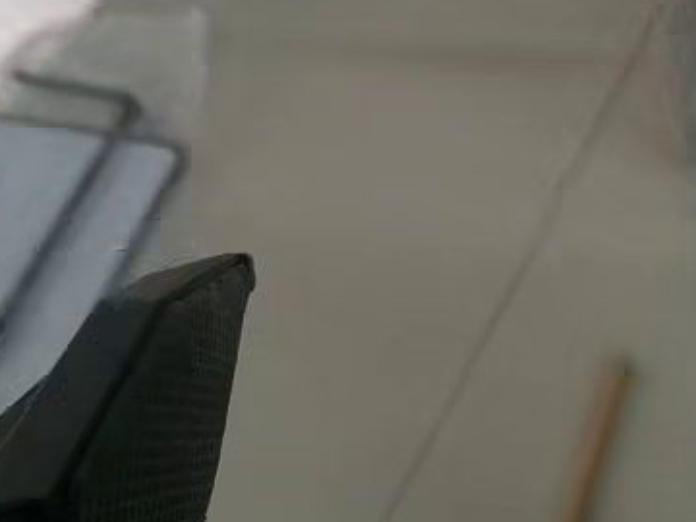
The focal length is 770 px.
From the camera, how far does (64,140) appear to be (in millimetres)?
484

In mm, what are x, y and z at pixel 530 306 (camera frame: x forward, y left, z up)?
(303, -74, -18)

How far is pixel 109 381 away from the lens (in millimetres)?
68

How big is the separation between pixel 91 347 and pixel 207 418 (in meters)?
0.019

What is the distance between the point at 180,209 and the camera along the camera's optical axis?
431 millimetres

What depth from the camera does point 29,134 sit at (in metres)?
0.500

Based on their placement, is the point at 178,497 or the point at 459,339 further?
the point at 459,339

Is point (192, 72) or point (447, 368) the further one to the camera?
point (192, 72)

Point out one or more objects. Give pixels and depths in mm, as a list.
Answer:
- stick [571,521]: 255 mm

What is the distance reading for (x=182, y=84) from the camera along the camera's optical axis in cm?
46.7

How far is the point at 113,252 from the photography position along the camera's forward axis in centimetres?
43.6

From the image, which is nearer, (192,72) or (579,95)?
(579,95)

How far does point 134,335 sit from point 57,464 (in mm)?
15

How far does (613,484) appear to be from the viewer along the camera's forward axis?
0.836ft

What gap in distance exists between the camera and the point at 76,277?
43.8cm

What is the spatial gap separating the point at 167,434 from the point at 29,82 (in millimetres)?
512

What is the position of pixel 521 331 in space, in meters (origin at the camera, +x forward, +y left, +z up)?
(0.301, -0.069, -0.028)

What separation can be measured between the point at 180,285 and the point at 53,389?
0.76 inches
